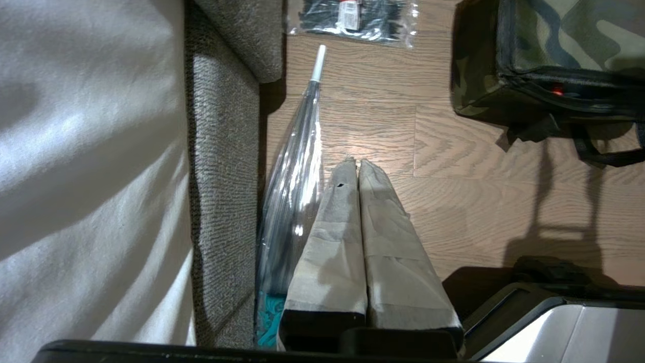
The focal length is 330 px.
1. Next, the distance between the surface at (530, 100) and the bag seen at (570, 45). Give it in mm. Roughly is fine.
83
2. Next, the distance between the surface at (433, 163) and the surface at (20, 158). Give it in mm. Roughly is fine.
574
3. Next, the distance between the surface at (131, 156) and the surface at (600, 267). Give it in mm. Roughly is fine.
761
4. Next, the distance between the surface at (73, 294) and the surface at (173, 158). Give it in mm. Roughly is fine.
118
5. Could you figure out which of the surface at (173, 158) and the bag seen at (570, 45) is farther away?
bag seen at (570, 45)
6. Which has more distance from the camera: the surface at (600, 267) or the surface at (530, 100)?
surface at (600, 267)
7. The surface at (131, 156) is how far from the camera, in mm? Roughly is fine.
194
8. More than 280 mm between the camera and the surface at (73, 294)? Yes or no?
No
